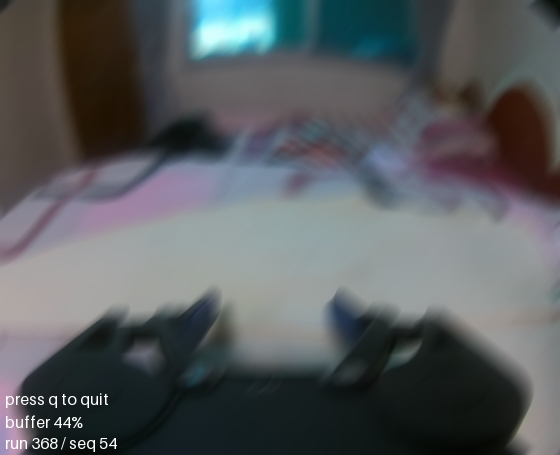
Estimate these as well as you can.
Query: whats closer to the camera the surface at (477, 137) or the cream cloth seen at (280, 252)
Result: the cream cloth seen at (280, 252)
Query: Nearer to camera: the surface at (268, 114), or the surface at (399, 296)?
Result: the surface at (399, 296)
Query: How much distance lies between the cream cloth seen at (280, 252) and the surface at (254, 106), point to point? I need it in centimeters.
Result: 165.9 cm
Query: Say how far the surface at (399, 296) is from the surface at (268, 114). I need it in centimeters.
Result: 164.4 cm
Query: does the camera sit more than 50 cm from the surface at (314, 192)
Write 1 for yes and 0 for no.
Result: 0
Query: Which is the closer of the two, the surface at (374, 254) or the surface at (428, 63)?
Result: the surface at (374, 254)
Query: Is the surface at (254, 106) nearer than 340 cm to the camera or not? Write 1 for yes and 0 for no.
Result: 1
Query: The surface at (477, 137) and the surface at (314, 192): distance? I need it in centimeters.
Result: 127.9 cm
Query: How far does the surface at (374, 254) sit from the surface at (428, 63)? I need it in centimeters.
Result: 188.8 cm
